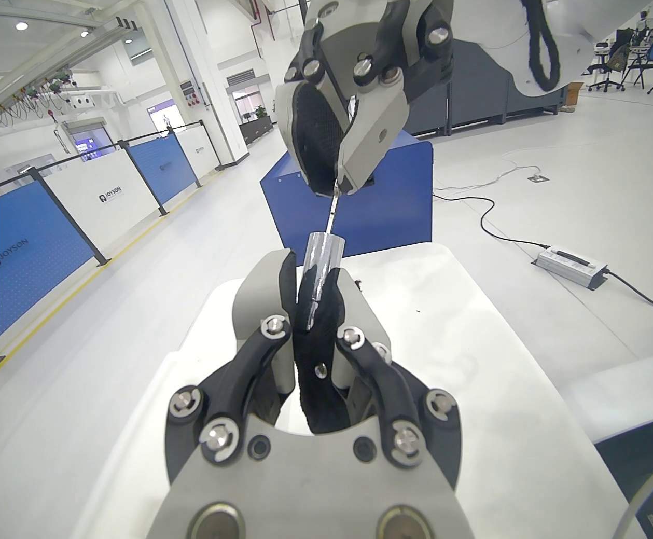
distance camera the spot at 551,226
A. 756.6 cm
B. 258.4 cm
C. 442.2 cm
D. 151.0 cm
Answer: D
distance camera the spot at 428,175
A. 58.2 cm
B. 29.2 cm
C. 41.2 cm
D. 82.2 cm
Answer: A
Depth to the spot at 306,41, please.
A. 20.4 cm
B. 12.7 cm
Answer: B
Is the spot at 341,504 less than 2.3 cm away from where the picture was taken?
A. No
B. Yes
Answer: A
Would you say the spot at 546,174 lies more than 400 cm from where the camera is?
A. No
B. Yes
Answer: A
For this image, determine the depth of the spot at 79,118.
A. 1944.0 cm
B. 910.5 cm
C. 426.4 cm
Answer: C
